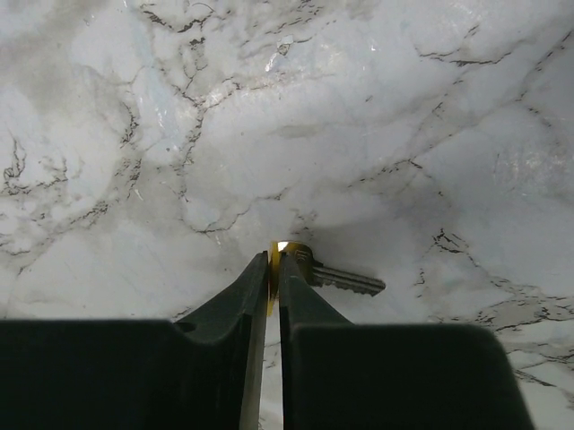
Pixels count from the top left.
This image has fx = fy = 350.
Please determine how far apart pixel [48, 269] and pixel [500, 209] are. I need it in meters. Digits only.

0.249

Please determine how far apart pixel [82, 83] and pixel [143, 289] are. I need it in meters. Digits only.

0.112

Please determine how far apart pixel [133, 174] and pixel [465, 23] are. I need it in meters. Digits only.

0.156

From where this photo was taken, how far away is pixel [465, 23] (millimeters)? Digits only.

118

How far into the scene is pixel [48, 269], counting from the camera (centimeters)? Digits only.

21.7

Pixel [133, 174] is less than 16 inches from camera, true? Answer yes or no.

Yes.

